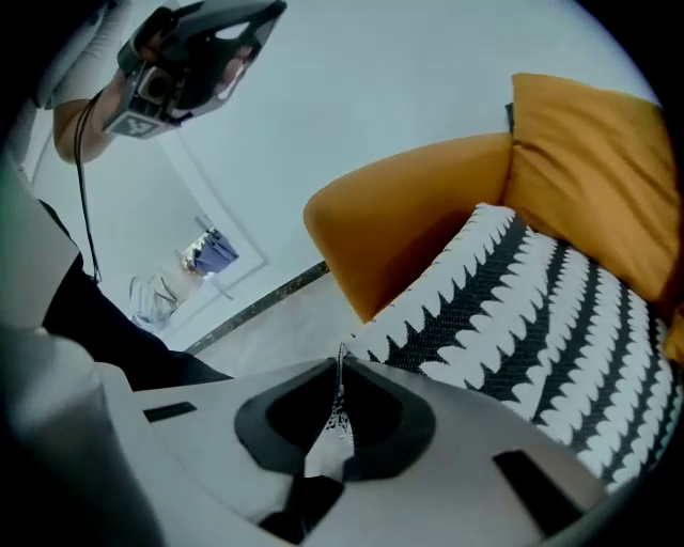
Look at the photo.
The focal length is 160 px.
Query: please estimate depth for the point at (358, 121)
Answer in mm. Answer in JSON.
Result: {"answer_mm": 726}
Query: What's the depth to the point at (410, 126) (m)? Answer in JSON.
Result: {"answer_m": 0.777}
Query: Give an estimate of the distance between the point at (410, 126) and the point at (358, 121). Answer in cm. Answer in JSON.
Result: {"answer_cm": 35.3}
